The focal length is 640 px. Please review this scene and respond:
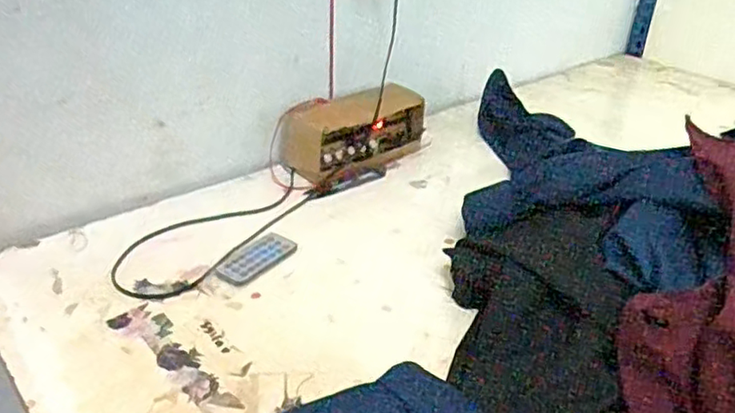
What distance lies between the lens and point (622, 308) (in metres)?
0.481

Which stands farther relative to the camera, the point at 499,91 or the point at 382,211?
the point at 499,91

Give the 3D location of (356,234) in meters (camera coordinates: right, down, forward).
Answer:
(-0.012, 0.030, 0.682)

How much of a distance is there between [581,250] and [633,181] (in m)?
0.101

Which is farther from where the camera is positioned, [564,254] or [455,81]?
[455,81]

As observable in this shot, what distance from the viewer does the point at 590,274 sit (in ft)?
1.678

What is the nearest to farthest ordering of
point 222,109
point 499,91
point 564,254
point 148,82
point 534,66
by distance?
point 564,254, point 148,82, point 222,109, point 499,91, point 534,66

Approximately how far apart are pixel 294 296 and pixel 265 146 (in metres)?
0.269

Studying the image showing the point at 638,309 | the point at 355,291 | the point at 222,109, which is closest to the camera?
the point at 638,309

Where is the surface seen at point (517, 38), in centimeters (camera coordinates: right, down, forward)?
(24.7, -27.6, 104.7)

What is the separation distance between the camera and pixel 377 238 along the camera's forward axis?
0.678 m

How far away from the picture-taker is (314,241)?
0.671 m

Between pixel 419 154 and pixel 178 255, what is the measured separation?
0.352 m

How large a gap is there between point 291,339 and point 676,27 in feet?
3.333

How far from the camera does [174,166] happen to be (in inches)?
29.25

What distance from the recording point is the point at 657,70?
3.770 feet

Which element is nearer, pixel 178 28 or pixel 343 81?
pixel 178 28

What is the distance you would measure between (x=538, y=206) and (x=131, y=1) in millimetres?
450

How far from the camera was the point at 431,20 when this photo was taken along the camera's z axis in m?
0.921

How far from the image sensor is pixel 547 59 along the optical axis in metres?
1.105

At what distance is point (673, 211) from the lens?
544mm

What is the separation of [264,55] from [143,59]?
0.485ft

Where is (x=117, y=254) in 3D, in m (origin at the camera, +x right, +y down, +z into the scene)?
(-0.251, 0.048, 0.639)
